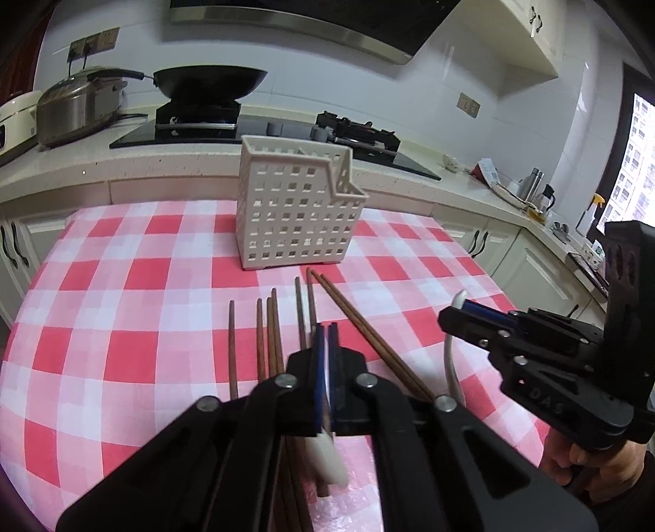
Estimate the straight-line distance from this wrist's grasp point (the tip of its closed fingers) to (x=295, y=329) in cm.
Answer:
13.0

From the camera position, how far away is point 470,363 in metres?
0.267

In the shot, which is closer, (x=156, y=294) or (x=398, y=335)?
(x=156, y=294)

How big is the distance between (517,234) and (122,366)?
1262 mm

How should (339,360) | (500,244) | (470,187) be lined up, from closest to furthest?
(339,360)
(470,187)
(500,244)

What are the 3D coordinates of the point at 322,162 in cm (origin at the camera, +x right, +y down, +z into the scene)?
(-0.4, -10.9, 24.2)

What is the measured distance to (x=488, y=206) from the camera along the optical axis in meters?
0.638

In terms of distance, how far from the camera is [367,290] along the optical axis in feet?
1.083

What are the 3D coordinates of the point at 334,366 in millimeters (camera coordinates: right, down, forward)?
(3, 36, 89)

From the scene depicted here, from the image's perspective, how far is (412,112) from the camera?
0.969 meters

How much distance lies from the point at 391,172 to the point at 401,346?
1.232ft

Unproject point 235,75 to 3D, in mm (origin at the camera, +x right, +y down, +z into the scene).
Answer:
(-199, -428, 407)

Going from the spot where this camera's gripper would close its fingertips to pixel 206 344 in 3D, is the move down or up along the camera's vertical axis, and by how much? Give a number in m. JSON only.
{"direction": "down", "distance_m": 0.036}

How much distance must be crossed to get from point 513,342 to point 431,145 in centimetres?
129.8

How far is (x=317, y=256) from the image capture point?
0.333 m

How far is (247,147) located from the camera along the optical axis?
0.219 m

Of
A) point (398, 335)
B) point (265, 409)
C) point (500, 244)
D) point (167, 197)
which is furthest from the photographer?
point (500, 244)

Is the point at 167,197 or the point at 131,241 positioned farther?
the point at 167,197

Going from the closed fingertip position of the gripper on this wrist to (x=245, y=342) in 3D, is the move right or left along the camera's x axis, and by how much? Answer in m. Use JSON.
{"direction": "left", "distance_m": 0.077}

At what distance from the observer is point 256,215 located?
259 millimetres

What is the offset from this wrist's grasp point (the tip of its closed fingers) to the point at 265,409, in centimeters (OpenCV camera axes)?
(-1.8, 0.7, -6.5)

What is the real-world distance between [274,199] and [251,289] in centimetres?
10.4

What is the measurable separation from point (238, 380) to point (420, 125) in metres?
1.266

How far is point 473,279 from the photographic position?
1.414 feet

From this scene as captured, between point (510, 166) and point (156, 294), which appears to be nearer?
point (156, 294)

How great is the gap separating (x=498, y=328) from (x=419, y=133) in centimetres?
121.9

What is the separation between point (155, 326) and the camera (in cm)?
20.6
